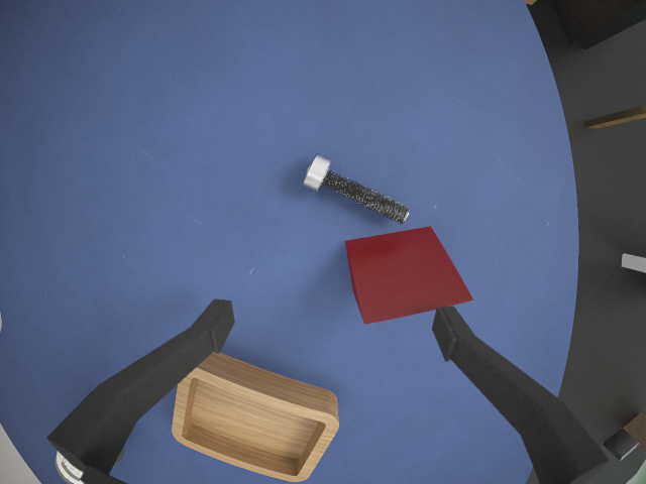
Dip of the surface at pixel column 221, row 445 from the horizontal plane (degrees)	90°
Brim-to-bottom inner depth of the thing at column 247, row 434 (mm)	19 millimetres
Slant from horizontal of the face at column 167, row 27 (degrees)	0°
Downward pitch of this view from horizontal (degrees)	83°
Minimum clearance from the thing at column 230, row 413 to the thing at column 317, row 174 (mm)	127 millimetres
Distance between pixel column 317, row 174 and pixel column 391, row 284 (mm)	70 millimetres
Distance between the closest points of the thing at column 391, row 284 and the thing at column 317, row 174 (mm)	10 millimetres
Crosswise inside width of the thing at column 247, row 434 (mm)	68 millimetres
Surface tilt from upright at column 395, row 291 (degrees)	32°
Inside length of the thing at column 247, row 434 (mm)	95 millimetres
